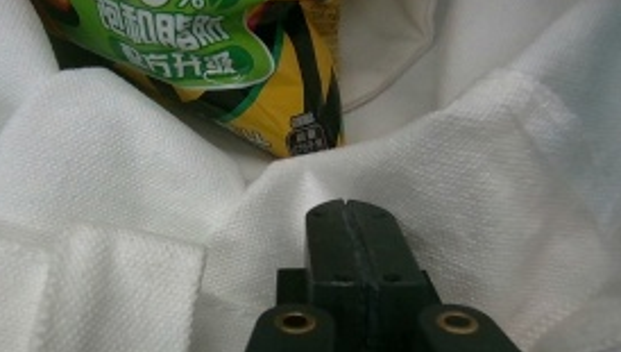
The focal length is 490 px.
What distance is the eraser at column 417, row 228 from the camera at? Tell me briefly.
This photo doesn't show any eraser.
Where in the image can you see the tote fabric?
column 105, row 280
